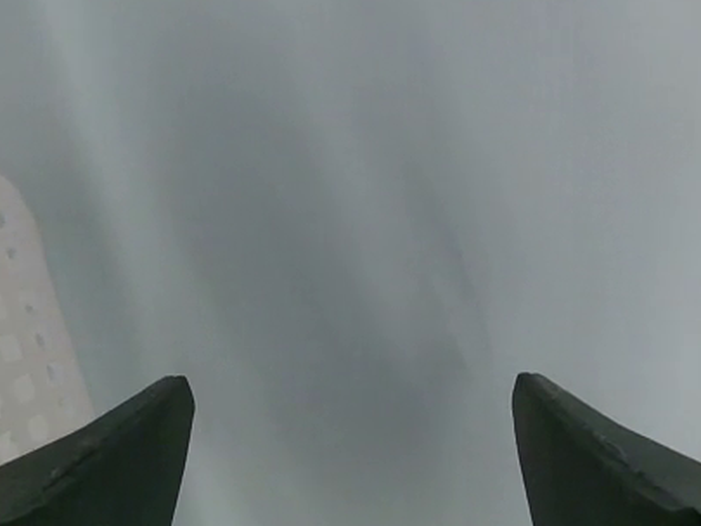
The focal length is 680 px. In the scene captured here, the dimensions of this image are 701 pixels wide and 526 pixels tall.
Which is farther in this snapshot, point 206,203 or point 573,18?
point 206,203

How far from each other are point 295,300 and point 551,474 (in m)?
0.082

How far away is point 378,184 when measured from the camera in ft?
0.548

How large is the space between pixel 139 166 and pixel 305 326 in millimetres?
63

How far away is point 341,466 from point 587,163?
99 mm

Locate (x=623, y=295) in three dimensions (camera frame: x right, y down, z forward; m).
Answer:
(0.062, 0.007, 0.153)

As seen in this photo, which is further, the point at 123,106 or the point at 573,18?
the point at 123,106

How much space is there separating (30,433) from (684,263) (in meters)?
0.170

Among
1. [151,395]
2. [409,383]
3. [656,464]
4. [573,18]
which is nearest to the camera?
[656,464]

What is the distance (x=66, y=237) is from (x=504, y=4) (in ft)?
0.441

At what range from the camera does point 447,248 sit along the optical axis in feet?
0.538

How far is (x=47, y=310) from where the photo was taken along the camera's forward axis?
19.8cm

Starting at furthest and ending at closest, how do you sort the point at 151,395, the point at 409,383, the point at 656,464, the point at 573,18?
the point at 409,383 > the point at 573,18 > the point at 151,395 > the point at 656,464

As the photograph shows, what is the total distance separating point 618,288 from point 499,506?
6.3 cm

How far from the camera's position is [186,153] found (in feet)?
0.597

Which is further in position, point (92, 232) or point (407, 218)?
point (92, 232)

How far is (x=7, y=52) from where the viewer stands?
195 millimetres

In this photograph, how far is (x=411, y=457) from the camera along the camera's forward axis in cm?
17.4

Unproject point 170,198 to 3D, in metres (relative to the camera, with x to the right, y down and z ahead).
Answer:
(-0.049, -0.017, 0.185)

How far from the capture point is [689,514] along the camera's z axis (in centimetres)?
7.2

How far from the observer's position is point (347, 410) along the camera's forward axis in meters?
0.178

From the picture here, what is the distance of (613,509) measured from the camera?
91mm

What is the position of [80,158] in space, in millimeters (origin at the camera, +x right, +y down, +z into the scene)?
(-76, -29, 192)
